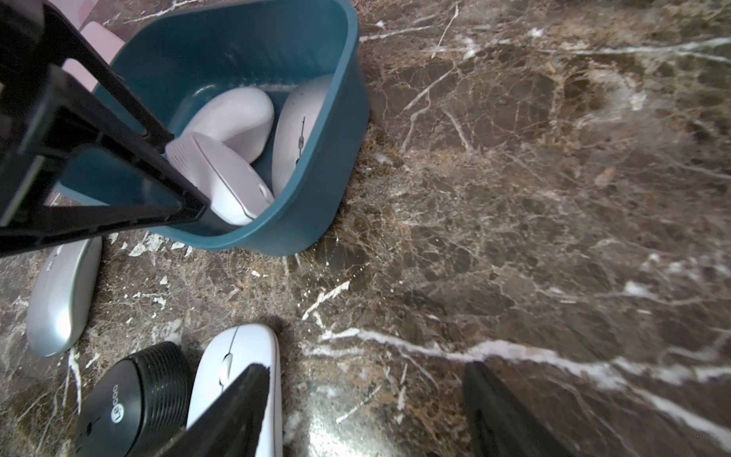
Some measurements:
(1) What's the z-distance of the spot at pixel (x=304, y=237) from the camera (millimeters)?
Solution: About 159 millimeters
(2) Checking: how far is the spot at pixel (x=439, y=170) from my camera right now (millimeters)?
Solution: About 176 millimeters
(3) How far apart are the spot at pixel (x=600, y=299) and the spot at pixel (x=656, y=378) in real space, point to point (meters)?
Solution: About 0.033 meters
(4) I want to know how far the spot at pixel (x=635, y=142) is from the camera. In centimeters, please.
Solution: About 14.6 centimeters
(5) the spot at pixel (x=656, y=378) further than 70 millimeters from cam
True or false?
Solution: True
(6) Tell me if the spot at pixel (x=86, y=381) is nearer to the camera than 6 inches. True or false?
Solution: False
